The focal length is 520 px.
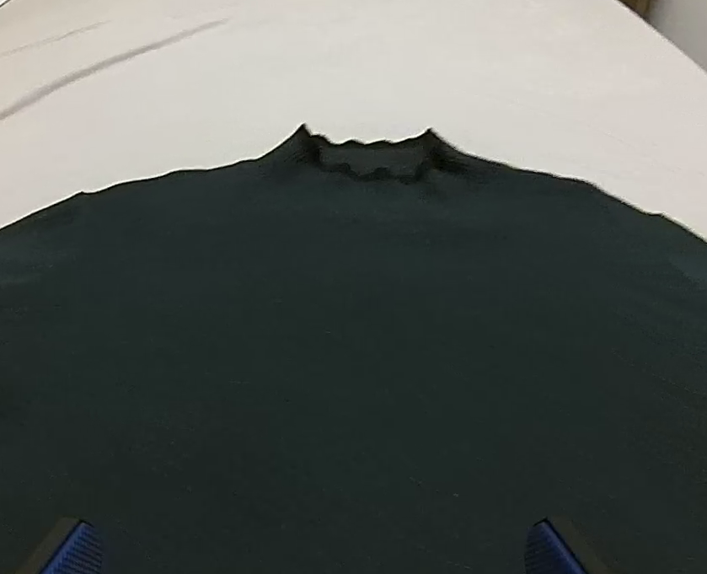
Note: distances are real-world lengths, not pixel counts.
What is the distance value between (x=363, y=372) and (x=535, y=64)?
0.482 m

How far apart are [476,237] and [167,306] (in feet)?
0.589

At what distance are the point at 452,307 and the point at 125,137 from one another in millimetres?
311

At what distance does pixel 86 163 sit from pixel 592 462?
407mm

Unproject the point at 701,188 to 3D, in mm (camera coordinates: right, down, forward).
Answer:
(321, -104, 395)

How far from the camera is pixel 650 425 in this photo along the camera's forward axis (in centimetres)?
21.7

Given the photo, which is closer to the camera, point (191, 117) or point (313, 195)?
point (313, 195)

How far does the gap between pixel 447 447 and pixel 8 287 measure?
0.269 metres

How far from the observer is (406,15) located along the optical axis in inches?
25.17

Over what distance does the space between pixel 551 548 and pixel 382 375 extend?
5.52 inches

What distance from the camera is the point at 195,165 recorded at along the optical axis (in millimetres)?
363

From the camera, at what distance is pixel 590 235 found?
0.308 meters

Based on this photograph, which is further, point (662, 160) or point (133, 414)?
point (662, 160)

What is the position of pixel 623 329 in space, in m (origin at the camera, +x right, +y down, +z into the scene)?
(0.147, 0.018, 0.253)

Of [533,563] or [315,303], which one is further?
[315,303]

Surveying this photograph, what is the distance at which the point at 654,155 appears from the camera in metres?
0.422

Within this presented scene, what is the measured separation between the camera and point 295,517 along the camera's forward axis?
0.185 m

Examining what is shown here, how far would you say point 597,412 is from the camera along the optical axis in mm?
223

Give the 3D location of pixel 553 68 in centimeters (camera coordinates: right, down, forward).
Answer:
(23.5, -26.3, 54.0)

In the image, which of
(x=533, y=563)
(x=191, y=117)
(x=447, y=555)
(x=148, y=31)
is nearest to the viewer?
(x=533, y=563)

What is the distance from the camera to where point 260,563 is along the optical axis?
0.560 feet

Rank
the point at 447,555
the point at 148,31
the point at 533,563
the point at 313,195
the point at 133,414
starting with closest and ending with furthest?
1. the point at 533,563
2. the point at 447,555
3. the point at 133,414
4. the point at 313,195
5. the point at 148,31

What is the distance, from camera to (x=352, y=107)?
43.0 cm
